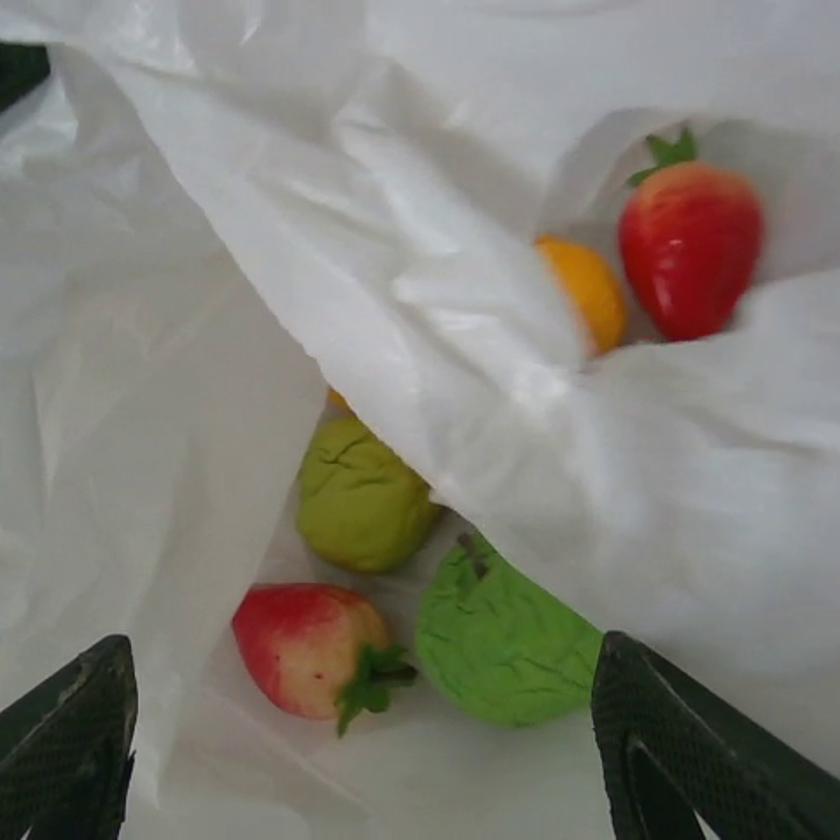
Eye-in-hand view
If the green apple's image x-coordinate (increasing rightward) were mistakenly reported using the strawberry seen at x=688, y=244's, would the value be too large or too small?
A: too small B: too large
B
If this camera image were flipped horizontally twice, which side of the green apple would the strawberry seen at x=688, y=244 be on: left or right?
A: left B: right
B
